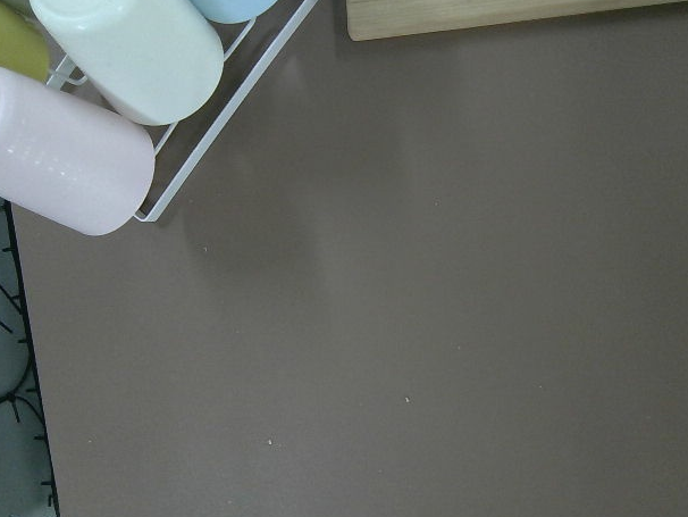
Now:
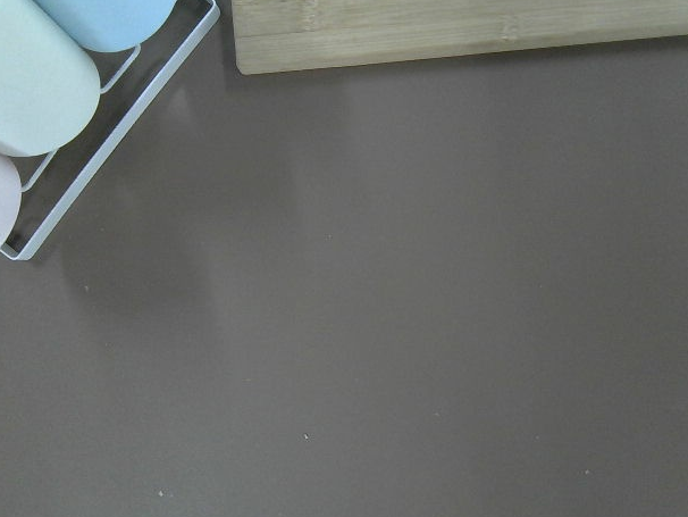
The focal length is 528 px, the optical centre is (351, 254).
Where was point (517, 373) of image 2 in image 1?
[630, 350]
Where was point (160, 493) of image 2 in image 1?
[269, 442]
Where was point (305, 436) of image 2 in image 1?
[406, 399]
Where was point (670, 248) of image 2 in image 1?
out of view
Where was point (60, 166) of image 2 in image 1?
[183, 134]
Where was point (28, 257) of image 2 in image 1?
[155, 219]
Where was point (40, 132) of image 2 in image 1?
[171, 102]
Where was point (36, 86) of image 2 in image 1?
[170, 58]
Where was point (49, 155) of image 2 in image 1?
[173, 123]
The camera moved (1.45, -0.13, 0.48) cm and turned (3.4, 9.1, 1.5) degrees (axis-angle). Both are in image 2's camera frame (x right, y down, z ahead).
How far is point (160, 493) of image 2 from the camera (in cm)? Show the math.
Same point in image 1: (269, 442)
Lens distortion: small
Without the rotation = (269, 442) rotated by (-3.4, -9.1, -1.5) degrees = (183, 490)
Parallax in x = 183 - 160 = 23 px
Pixels from centre = 183 - 351 = -168 px
Depth = (focal length * move right - pixels from centre * move ahead) / parallax = (528 * 1.45 - (-168) * 0.48) / 23 = (765.6 - (-80.64)) / 23 = 846.24 / 23 = 36.8 cm
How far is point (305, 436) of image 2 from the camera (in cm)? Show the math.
Same point in image 1: (406, 399)
Lens distortion: small
Without the rotation = (406, 399) rotated by (-3.4, -9.1, -1.5) degrees = (326, 432)
Parallax in x = 326 - 305 = 21 px
Pixels from centre = 326 - 351 = -25 px
Depth = (focal length * move right - pixels from centre * move ahead) / parallax = (528 * 1.45 - (-25) * 0.48) / 21 = (765.6 - (-12)) / 21 = 777.6 / 21 = 37.0 cm
